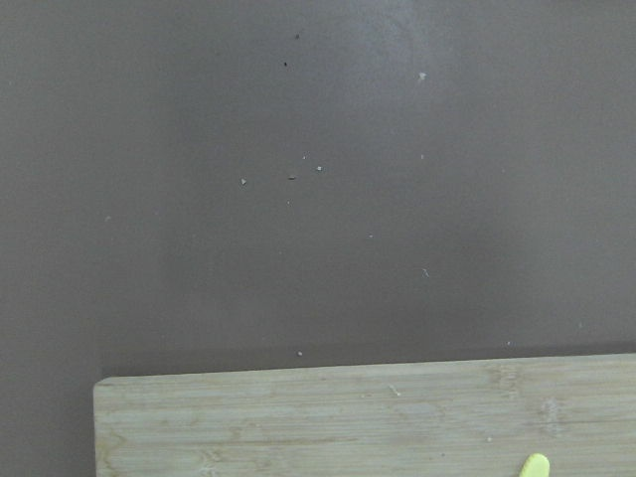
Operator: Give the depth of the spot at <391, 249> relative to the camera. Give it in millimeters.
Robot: 292 millimeters
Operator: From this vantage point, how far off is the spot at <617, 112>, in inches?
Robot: 11.2 inches
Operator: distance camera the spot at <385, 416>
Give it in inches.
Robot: 10.6 inches
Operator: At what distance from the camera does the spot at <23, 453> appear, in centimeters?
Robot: 30.2 centimeters
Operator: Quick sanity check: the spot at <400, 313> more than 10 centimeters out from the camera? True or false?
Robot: true
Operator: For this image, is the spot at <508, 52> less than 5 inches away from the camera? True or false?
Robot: false
